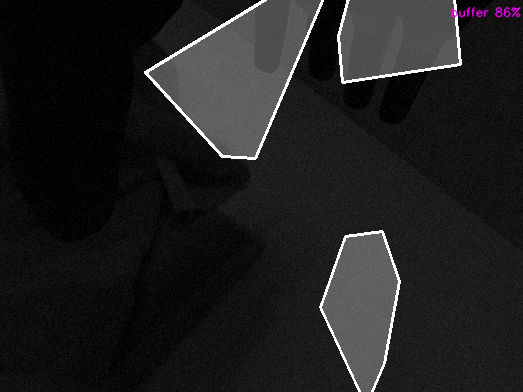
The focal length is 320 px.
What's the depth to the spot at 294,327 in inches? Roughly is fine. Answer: 11 inches.
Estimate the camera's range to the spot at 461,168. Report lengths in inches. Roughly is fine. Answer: 25 inches.
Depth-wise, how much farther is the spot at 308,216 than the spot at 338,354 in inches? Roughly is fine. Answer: 5 inches.
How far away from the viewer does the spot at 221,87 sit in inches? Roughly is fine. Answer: 21 inches.
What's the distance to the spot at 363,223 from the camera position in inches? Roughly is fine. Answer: 17 inches.
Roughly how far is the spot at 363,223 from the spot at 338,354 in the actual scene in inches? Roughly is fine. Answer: 8 inches.
